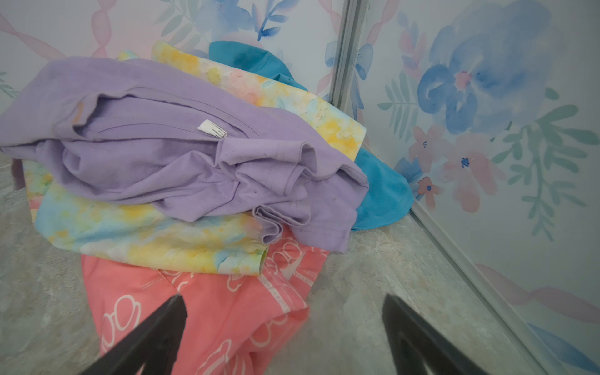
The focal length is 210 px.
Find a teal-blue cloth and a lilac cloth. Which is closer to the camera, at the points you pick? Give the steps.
Teal-blue cloth: at (388, 201), depth: about 29.3 cm
Lilac cloth: at (105, 119), depth: about 19.0 cm
Depths: 19.0 < 29.3
Closer to the camera: lilac cloth
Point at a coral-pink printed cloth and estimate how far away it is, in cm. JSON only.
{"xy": [247, 313], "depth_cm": 14.9}
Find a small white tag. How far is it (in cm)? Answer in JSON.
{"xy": [207, 127], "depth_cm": 22.1}
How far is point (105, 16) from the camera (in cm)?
35.6
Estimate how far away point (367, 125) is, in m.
0.47
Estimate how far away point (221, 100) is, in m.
0.27
